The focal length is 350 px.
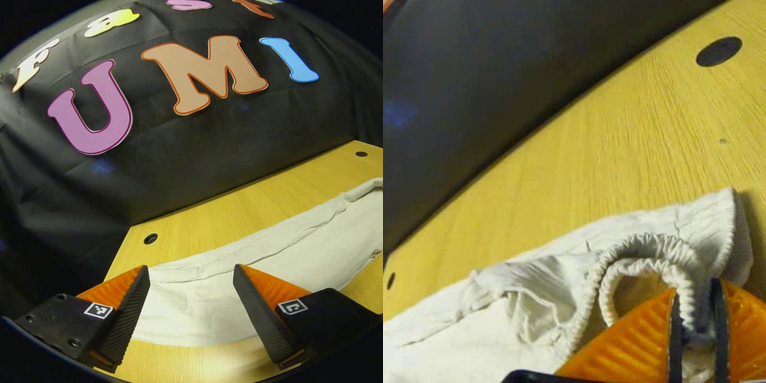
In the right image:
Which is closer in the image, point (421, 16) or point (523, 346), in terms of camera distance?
point (523, 346)

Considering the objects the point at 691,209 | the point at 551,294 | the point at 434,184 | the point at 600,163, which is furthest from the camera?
the point at 434,184

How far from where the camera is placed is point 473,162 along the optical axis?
60.5 centimetres

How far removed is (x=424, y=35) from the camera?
431mm

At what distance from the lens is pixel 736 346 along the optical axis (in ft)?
0.28

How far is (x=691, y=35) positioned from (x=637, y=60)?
9.0 cm

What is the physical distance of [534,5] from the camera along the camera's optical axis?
1.328ft

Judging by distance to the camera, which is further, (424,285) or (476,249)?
(424,285)

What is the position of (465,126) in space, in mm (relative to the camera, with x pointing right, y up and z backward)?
(-189, 114, -547)

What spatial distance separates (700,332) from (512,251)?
0.27 metres

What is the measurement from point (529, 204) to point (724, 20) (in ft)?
1.16

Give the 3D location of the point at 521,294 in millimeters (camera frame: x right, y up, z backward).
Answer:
(-43, -83, -238)

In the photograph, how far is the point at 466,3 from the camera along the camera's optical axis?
1.315 ft

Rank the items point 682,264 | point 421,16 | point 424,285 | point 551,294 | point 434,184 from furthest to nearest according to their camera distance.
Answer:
1. point 434,184
2. point 424,285
3. point 421,16
4. point 551,294
5. point 682,264

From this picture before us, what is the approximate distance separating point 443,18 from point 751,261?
0.50 metres

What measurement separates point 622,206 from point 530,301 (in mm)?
111

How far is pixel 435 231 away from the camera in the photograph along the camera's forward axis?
2.028ft

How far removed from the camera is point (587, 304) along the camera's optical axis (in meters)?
0.17

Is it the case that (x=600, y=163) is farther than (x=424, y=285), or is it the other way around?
(x=424, y=285)

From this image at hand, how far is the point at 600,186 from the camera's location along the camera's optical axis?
12.21 inches

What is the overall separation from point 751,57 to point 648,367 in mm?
307

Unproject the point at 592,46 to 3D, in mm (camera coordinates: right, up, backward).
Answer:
(16, 233, -451)

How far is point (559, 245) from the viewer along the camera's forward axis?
0.28m
